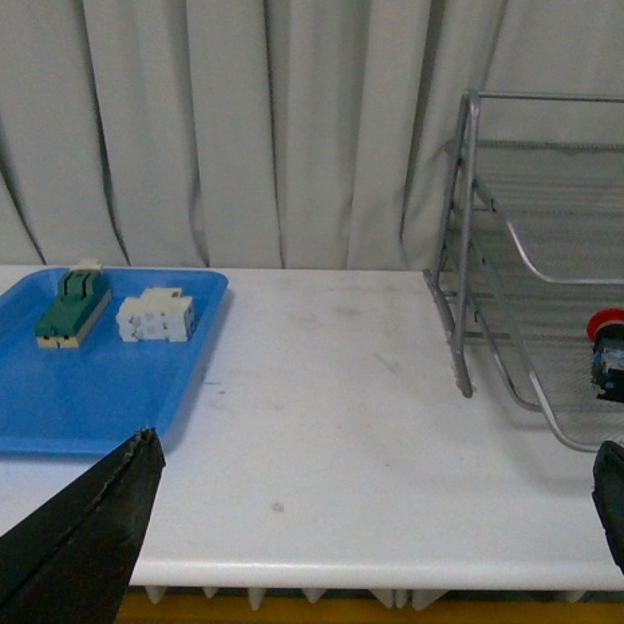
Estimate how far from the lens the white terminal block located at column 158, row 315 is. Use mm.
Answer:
~590 millimetres
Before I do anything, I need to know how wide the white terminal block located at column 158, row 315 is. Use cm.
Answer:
~8.3 centimetres
